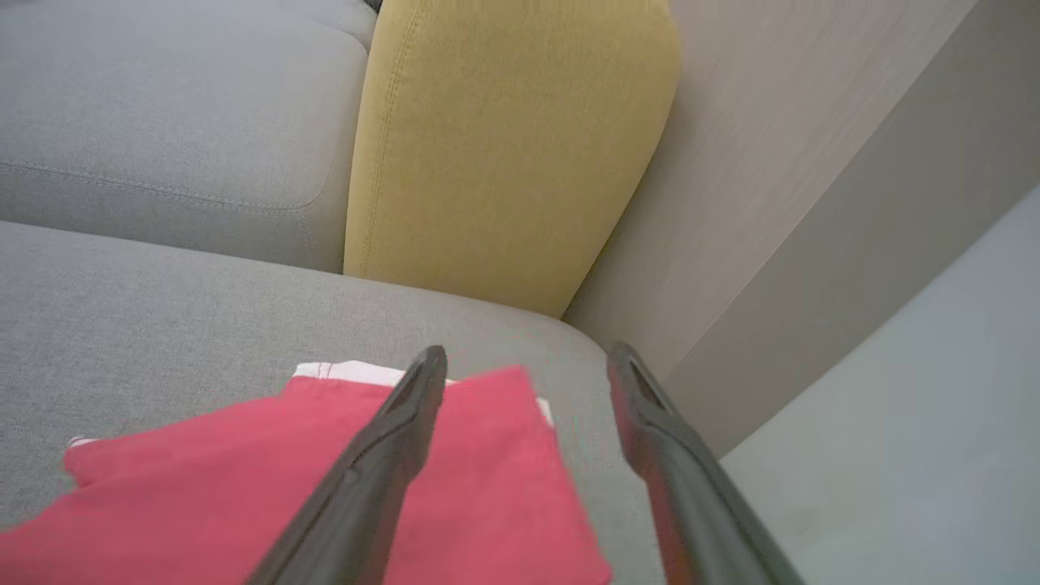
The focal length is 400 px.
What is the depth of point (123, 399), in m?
0.207
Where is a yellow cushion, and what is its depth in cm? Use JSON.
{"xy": [517, 94], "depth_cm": 35.9}
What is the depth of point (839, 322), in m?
0.404
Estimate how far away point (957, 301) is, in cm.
37.5
